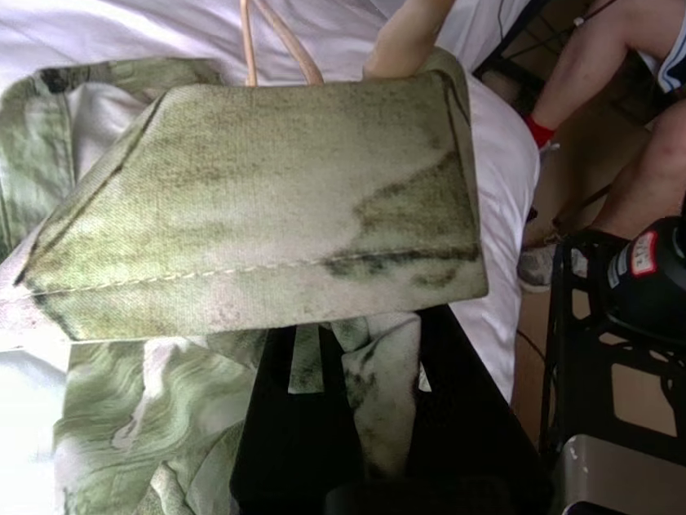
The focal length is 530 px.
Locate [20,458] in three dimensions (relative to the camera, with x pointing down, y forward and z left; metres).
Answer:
(0.099, 0.248, 0.159)

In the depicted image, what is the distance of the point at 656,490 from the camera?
0.40 m

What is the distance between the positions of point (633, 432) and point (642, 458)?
0.02m

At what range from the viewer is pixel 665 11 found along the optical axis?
1043mm

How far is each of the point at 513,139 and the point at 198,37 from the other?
0.32 m

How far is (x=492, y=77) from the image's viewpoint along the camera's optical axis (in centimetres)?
157.1

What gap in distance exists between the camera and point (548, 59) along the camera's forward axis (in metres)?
1.63

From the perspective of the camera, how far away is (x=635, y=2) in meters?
1.05

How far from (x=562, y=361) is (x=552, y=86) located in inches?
37.55

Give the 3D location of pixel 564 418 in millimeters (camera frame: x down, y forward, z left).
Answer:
(125, 427, -170)

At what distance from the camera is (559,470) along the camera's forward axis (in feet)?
1.34

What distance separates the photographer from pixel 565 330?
0.47 m

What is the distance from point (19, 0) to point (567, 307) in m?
0.51

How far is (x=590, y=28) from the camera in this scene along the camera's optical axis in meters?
1.12

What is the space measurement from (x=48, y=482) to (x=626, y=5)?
120.7 cm

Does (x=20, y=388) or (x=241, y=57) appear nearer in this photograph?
(x=20, y=388)

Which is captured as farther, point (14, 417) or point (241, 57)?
point (241, 57)

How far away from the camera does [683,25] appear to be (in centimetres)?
105.4

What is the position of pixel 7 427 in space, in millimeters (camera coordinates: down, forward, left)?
(85, 250, 167)

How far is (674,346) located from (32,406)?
487mm
